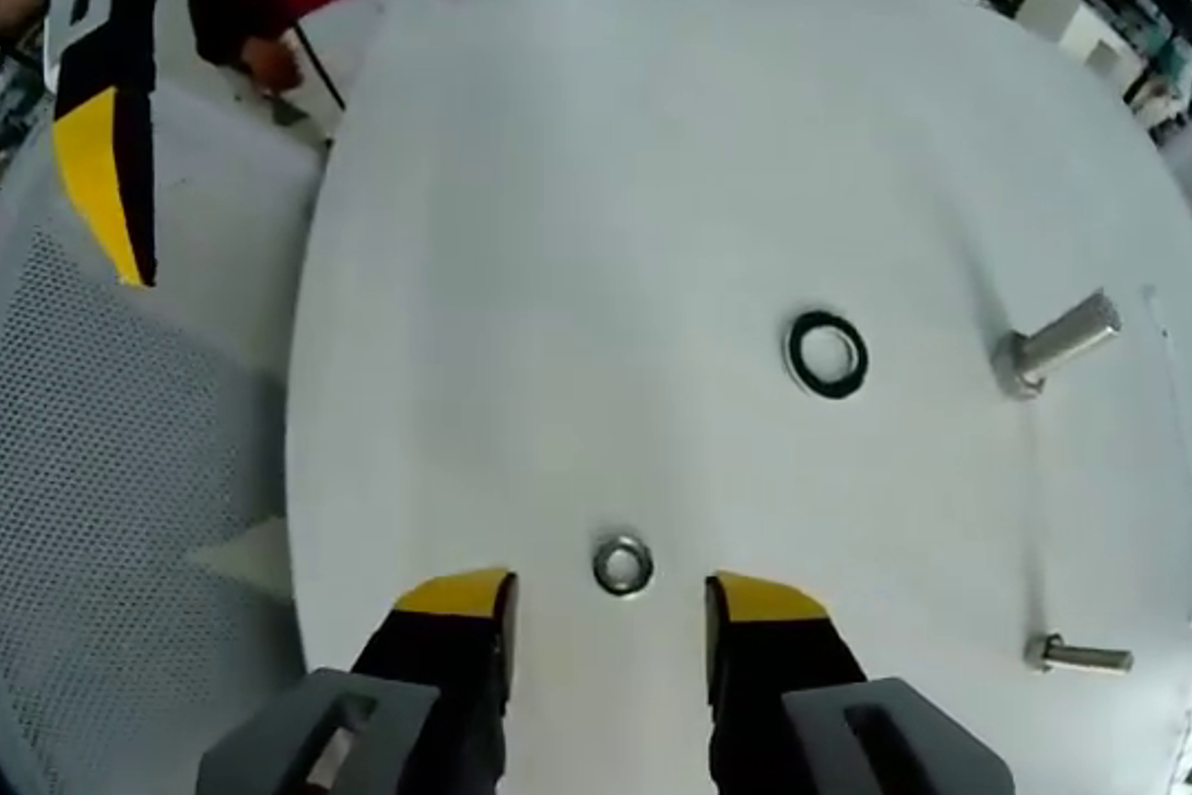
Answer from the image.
Ignoring perspective, the bigger of the small washer located at <623, 564> and the large washer located at <828, 354> is the large washer.
In this photo, the way the large washer located at <828, 354> must go, left or right, to reach the small washer located at <623, 564> is left.
The way the large washer located at <828, 354> must go, vertically in the frame, to land at the small washer located at <623, 564> is down.
